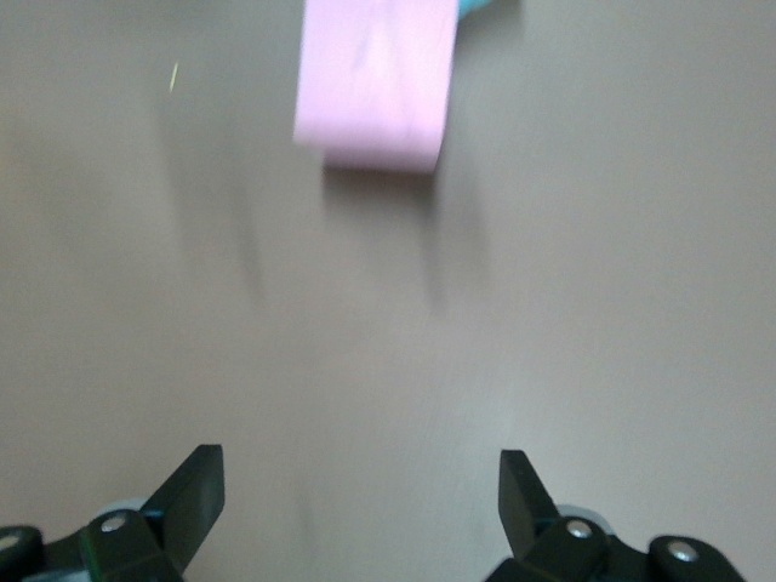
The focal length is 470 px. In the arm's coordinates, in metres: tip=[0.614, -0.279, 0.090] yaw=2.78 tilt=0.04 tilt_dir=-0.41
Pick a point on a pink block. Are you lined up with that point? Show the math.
Pink block: pixel (376, 67)
Going straight down, the gripper lands at: (380, 394)
Offset right in the picture ≈ 0.006 m
Offset up in the picture ≈ 0.152 m
Picture right, in the arm's axes = (cos(yaw), sin(yaw)) = (cos(2.78), sin(2.78)) = (-0.935, 0.354)
Picture up, in the arm's axes = (-sin(yaw), cos(yaw)) = (-0.354, -0.935)
Move = offset right * picture right + offset up * picture up = 0.006 * (-0.935, 0.354) + 0.152 * (-0.354, -0.935) = (-0.059, -0.140) m
Target = tip + move = (0.614, -0.279) + (-0.059, -0.140) = (0.555, -0.419) m
Distance to move = sqrt((-0.059)^2 + (-0.140)^2) = 0.152 m
Lined up (within 0.02 m)? 0.152 >= 0.02, so no
